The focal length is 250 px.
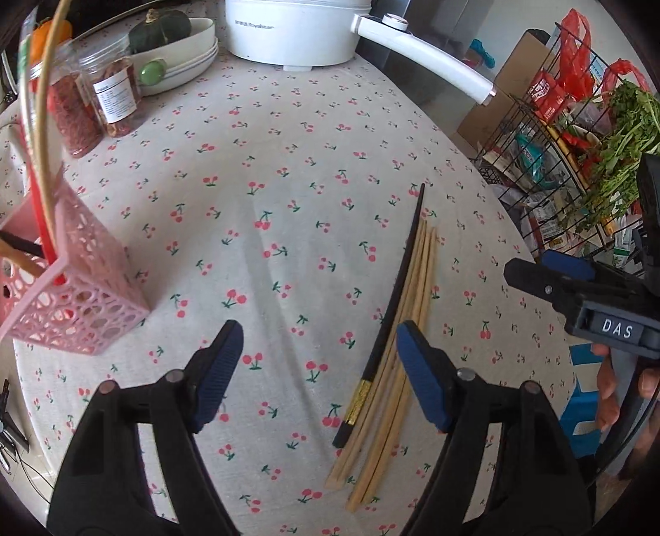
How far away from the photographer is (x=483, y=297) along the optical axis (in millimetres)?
202

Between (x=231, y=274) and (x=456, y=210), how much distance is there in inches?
8.99

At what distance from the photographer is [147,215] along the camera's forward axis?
0.179m

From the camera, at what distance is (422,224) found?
21.9 cm

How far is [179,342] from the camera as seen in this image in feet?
0.488

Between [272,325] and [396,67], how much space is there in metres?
0.625

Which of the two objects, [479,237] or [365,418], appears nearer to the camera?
[365,418]

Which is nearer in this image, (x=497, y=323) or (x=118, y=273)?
(x=118, y=273)

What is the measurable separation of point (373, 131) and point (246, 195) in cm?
17.0

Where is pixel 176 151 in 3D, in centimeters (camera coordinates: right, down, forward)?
(-14.3, -10.8, 20.9)

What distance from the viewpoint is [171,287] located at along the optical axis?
16.2 cm

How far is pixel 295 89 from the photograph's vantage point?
27.7 centimetres

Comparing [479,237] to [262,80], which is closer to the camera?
[479,237]

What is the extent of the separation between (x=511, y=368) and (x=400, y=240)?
17.0 centimetres

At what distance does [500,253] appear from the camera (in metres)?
0.227

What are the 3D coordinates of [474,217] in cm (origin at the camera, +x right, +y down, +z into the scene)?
(17.3, -4.6, 24.1)

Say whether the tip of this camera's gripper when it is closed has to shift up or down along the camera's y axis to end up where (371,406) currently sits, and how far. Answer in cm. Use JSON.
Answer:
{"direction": "down", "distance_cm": 6.6}

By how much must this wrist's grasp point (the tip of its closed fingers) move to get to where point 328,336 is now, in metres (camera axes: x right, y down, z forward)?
(0.007, 0.018, 0.039)

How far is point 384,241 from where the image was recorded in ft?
0.682

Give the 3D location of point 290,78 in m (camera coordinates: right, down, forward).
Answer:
(-0.039, -0.251, 0.287)

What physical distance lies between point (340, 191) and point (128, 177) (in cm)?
21.1

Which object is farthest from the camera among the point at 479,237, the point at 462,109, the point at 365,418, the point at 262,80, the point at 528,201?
the point at 462,109

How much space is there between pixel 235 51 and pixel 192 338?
1.263 feet

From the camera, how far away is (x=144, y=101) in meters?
0.231

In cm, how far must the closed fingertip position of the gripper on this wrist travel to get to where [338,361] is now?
4.9

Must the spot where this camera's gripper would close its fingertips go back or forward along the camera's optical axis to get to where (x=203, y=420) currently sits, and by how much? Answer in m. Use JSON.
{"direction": "back", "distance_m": 0.070}

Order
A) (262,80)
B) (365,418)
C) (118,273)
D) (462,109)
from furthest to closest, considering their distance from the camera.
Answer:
(462,109) → (262,80) → (365,418) → (118,273)
